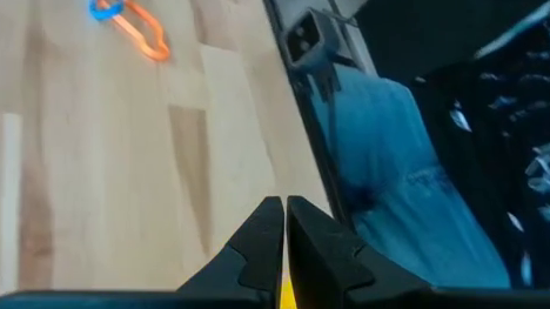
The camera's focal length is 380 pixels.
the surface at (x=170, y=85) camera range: 29cm.
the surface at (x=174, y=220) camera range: 24cm.
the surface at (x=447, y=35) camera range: 186cm.
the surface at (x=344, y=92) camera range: 59cm.
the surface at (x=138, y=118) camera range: 26cm.
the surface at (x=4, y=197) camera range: 19cm.
